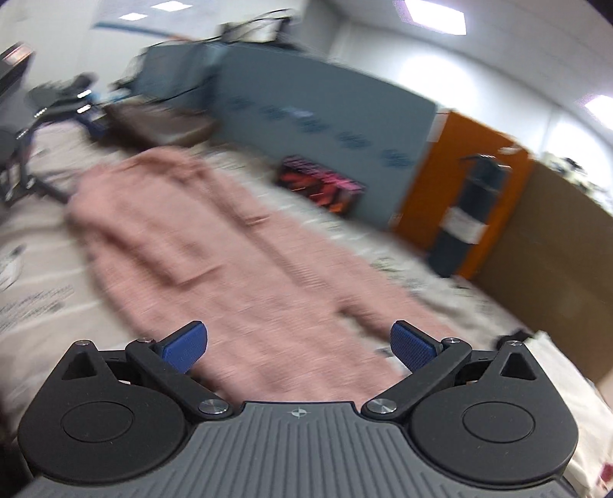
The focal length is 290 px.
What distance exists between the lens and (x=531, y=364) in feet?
0.203

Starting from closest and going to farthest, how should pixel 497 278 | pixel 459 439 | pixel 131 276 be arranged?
pixel 459 439 < pixel 131 276 < pixel 497 278

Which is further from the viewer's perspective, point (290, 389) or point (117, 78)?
point (117, 78)

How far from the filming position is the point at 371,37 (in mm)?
3312

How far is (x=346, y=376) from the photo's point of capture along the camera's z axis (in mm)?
189

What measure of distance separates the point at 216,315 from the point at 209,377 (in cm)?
5.5

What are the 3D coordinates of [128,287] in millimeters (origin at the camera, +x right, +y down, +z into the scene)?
(-132, 24, 190)

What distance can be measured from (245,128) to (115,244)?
443 millimetres

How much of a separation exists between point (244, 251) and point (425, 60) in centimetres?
430.7

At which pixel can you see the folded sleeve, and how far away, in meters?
(184, 245), 0.247 meters

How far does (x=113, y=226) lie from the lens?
22.1 centimetres

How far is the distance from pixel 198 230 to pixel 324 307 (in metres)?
0.158

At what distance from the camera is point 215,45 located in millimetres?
545

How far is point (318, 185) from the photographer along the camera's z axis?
536 mm

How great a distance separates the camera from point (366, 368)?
0.202 m

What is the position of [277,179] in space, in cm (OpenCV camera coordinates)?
(-4.6, -14.9, 54.9)

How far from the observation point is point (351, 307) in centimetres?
26.0

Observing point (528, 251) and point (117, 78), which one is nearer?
point (528, 251)
